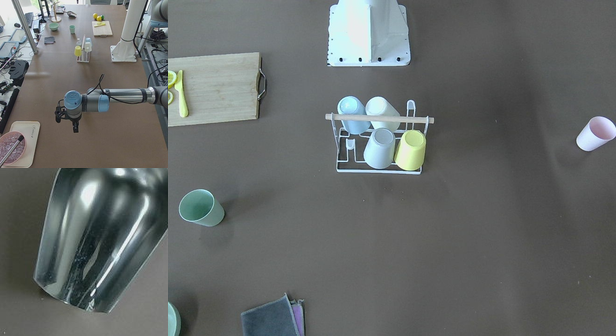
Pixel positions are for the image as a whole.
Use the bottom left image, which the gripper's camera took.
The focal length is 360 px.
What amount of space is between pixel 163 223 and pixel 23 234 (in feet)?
0.41

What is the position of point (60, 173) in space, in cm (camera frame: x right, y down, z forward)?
(-1.8, -6.2, 29.1)

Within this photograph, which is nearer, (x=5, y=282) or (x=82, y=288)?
(x=82, y=288)

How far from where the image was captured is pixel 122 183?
0.29 m

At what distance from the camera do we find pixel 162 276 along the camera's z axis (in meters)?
0.32

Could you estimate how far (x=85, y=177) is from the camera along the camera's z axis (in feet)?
0.94

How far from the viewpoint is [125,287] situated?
30.9 cm

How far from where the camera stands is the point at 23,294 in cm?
32.7

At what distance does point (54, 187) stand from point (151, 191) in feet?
0.26

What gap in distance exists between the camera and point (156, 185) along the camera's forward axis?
0.928ft

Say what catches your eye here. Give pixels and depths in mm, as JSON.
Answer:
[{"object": "metal scoop", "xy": [106, 236], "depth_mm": 297}]

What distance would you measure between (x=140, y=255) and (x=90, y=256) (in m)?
0.04

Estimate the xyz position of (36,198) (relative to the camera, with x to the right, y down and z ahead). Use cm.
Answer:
(-4.1, -4.8, 32.6)

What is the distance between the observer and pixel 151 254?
1.047 ft

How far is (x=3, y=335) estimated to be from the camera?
32.9cm

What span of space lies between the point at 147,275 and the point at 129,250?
36mm

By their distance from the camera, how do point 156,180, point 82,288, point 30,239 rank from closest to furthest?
point 156,180
point 82,288
point 30,239

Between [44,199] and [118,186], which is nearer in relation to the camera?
[118,186]
